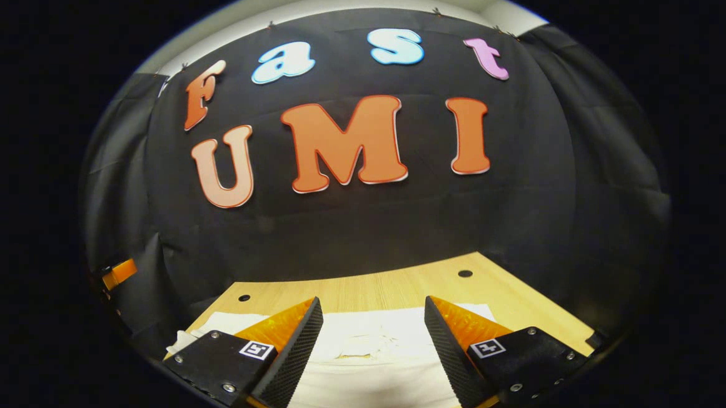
### The table seen at (394, 287) is how far from the camera (centimeters)? Return JSON.
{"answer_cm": 62.9}

### What's the z-distance of pixel (337, 65) from the camera (centimeters)? Return JSON.
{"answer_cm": 46.2}

### What is the distance between the table seen at (394, 287) and pixel (285, 294), measured point to point (centimeters)? Return JSON.
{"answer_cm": 40.8}

### Taking depth into account, what's the distance between pixel (378, 166) and pixel (418, 114) (centimeters)? Return JSON.
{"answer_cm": 23.3}

### Depth to pixel (263, 310), please. Give it in centimeters. Return JSON.
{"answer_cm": 53.3}

### Estimate how far from the lens pixel (341, 330) is. Give it in centimeters. Return JSON.
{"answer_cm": 41.4}

### Q: distance between pixel (341, 330) and pixel (263, 310) (centimeters)? Return JSON.
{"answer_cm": 31.6}

